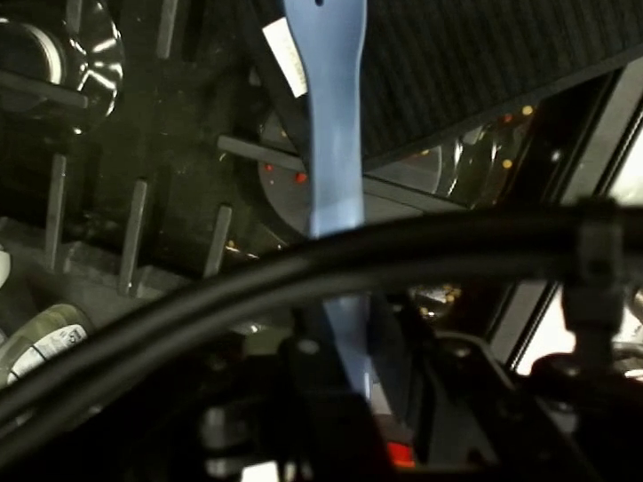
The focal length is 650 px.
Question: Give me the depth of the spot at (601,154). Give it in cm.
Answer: 35.7 cm

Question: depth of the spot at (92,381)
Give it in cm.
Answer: 10.0 cm

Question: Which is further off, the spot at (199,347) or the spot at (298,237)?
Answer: The spot at (298,237)

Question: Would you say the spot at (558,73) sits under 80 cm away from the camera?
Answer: Yep

